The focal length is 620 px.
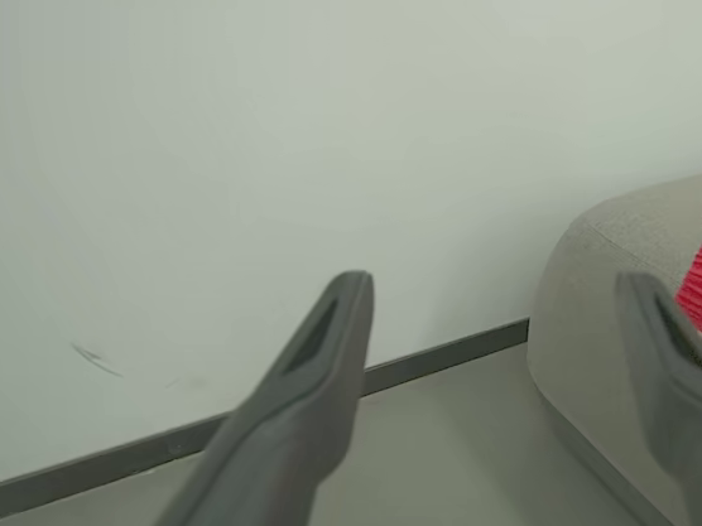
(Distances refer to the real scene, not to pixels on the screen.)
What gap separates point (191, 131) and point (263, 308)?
238 mm

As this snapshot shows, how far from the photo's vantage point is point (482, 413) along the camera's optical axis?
0.89m

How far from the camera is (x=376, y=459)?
2.737ft

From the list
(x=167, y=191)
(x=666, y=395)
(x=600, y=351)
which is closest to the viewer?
(x=666, y=395)

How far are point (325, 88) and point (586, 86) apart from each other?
37.2 cm

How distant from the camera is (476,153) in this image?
2.648ft

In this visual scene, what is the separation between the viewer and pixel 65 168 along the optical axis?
2.222 ft

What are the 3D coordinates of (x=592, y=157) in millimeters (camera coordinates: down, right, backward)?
(-162, 363, -873)

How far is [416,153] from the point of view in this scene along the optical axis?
0.78 m

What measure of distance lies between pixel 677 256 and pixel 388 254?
0.40 meters

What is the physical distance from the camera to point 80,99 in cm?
65.3

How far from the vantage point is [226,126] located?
2.304 ft

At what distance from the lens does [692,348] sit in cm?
7.2

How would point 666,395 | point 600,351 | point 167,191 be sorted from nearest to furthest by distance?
point 666,395, point 600,351, point 167,191

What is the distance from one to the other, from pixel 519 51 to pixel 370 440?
56.3 cm

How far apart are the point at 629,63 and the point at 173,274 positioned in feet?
2.19

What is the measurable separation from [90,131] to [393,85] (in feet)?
1.04

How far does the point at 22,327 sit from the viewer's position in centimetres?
73.7

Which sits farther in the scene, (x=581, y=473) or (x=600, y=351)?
(x=581, y=473)

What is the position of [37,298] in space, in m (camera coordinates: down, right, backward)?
(0.036, -0.318, -0.728)

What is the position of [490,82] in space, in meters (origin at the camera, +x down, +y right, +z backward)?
(-0.233, 0.177, -0.765)

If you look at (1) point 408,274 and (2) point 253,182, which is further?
(1) point 408,274
